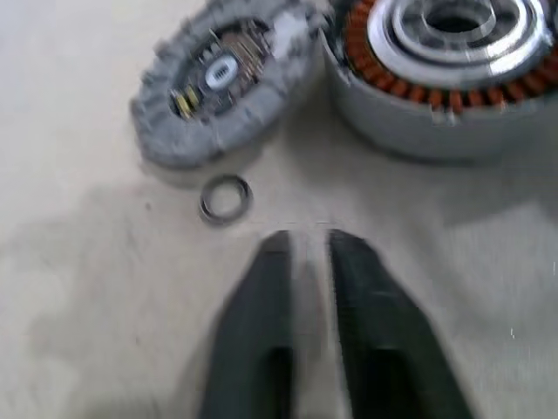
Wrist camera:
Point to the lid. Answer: (253, 105)
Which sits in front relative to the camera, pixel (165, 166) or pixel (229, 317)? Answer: pixel (229, 317)
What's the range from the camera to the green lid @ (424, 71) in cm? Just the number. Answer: not in frame
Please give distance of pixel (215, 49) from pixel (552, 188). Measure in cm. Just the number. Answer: 13.6
